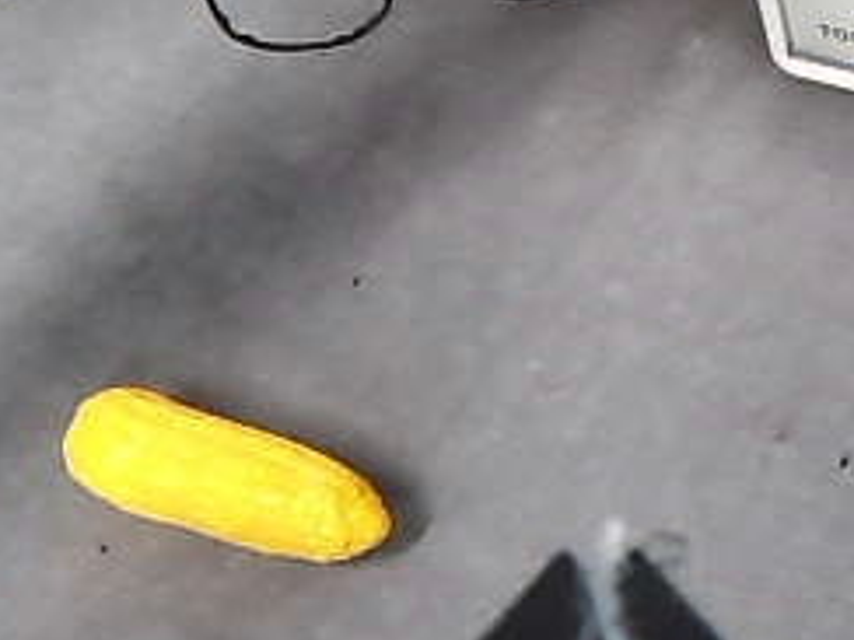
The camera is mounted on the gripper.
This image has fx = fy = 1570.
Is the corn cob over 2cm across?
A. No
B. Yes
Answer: B
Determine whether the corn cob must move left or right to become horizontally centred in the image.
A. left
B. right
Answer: B
